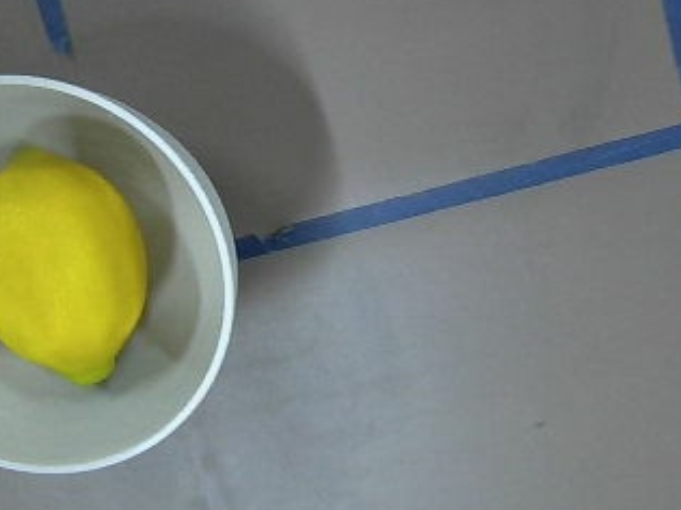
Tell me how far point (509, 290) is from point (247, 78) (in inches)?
5.50

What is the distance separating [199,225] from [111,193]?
42 mm

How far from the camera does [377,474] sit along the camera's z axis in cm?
45.3

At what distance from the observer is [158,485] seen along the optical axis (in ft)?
1.547

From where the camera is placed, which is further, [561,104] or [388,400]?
[388,400]

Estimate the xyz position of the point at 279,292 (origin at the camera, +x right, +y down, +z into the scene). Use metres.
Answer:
(-0.026, 0.016, 0.439)

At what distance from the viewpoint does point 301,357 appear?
445 millimetres

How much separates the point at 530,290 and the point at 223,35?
0.164 m

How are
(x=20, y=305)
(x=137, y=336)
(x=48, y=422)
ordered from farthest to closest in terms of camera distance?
(x=137, y=336) → (x=48, y=422) → (x=20, y=305)

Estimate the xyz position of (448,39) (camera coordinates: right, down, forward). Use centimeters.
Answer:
(4.3, -8.6, 40.0)

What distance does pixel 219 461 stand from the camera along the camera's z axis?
1.521 ft

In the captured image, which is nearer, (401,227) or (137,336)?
(401,227)

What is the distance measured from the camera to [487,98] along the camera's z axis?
0.403m

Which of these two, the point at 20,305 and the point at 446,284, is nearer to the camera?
the point at 20,305

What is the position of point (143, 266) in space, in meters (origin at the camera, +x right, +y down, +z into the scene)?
(-0.079, 0.005, 0.415)

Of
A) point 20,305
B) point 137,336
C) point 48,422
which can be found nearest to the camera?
point 20,305

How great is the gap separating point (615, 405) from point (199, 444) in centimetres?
18.7

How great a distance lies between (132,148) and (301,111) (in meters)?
0.073

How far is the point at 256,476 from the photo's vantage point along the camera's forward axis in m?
0.463

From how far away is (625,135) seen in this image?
39.8 cm

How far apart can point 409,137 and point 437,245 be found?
0.154 ft

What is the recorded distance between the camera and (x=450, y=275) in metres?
0.424

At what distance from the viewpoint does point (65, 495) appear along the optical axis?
18.91 inches
